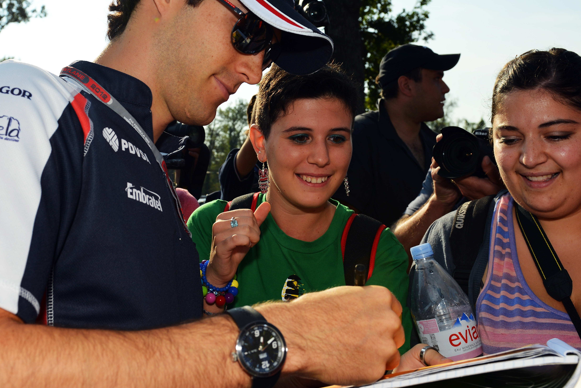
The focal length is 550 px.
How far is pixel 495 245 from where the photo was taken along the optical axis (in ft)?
7.50

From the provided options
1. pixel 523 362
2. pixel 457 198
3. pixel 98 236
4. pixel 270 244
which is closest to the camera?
pixel 523 362

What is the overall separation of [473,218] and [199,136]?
2.81 meters

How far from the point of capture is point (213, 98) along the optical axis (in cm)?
175

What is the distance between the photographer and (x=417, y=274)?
229 centimetres

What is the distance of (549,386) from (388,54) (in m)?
4.55

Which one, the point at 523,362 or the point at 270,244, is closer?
the point at 523,362

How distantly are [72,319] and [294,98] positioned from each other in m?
1.64

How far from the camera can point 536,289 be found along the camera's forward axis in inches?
87.0

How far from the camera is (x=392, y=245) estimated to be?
2461 mm

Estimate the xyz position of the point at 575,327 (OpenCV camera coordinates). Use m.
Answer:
(1.07, 0.50, 2.05)

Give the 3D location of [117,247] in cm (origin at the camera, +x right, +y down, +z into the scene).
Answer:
(-37, 11, 121)

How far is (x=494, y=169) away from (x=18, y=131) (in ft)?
7.85

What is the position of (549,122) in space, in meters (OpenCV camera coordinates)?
(1.09, -0.30, 2.27)

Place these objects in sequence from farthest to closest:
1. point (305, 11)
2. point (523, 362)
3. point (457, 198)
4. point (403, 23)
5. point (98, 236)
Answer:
point (403, 23)
point (457, 198)
point (305, 11)
point (98, 236)
point (523, 362)

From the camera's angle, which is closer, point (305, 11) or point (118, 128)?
point (118, 128)

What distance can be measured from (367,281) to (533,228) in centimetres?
74

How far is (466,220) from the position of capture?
2401 mm

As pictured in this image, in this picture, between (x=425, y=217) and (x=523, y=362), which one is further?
(x=425, y=217)

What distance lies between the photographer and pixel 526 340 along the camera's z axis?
2080mm

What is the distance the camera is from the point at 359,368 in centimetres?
117

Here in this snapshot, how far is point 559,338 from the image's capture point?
206 cm

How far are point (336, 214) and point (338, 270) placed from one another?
1.08 feet
